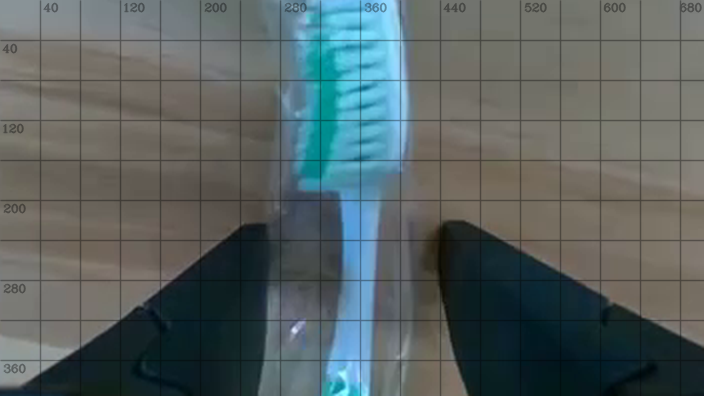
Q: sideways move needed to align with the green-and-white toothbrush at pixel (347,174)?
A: 0.004 m to the left
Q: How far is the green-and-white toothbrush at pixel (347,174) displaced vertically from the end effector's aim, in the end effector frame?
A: 0.015 m up
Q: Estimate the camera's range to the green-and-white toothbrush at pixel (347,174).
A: ~0.099 m
